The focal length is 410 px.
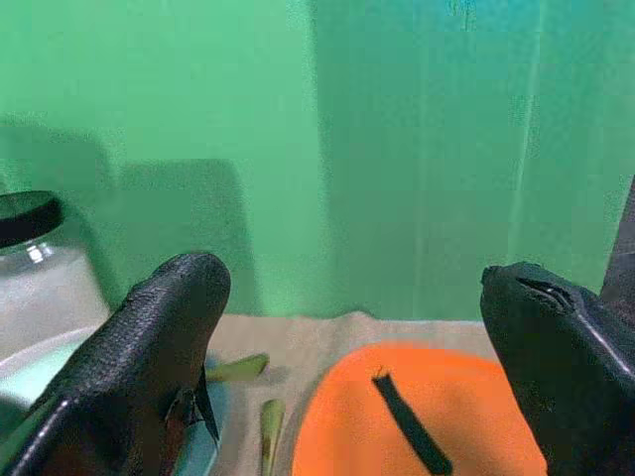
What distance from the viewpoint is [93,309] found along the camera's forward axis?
43.9 cm

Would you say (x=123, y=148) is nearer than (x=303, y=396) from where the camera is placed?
No

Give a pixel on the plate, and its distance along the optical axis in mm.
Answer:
(347,427), 312 mm

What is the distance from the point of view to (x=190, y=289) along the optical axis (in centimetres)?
7.8

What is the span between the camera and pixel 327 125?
36.3cm

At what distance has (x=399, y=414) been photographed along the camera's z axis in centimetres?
32.3

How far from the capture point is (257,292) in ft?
1.463

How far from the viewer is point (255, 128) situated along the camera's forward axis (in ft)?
1.226

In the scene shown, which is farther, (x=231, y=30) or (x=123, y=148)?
(x=123, y=148)

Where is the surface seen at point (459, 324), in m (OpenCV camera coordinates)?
(0.144, 0.092, 0.420)

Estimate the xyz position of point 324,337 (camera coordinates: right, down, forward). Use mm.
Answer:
(4, 103, 415)

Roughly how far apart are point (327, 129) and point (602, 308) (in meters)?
0.317

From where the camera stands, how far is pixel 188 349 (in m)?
0.078

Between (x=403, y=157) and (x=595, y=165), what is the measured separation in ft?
0.529

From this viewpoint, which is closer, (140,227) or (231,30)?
(231,30)

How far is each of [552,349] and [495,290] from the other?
0.073 ft

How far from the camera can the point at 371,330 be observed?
0.419m

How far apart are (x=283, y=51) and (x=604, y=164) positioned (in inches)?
11.35
